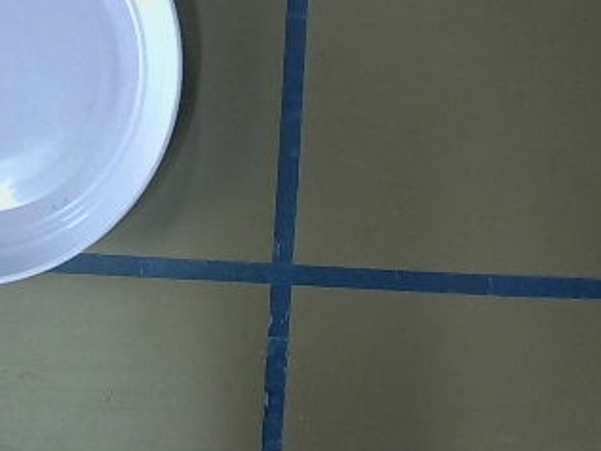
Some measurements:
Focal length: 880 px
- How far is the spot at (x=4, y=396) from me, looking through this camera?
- The depth is 0.41 metres.
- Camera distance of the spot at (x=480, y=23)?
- Close to 0.41 metres.
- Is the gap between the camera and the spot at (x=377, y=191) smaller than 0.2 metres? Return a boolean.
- false
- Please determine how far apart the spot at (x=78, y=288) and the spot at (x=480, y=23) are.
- Looks like 0.22 metres.
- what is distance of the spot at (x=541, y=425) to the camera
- Roughly 0.44 metres.
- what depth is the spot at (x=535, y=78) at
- Its depth is about 0.42 metres.
